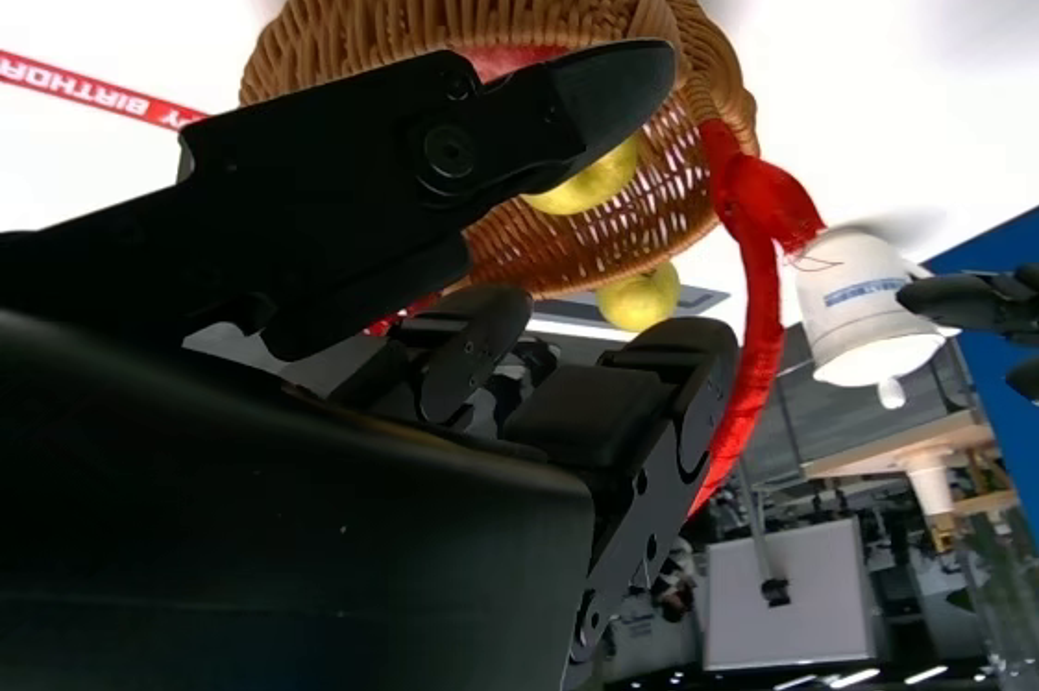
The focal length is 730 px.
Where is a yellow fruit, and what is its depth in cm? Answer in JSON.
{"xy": [635, 302], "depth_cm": 49.7}
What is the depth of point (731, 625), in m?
1.537
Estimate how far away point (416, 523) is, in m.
0.067
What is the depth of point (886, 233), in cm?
55.7
